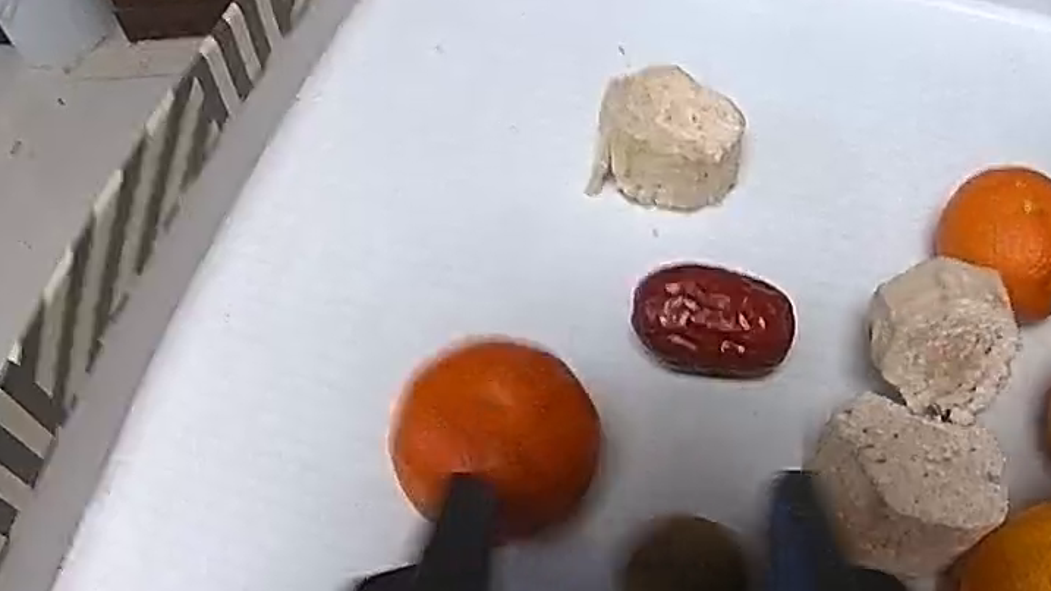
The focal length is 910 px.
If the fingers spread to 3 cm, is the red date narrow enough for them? yep
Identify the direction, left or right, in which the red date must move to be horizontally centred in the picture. left
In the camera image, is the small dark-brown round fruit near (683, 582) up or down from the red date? down
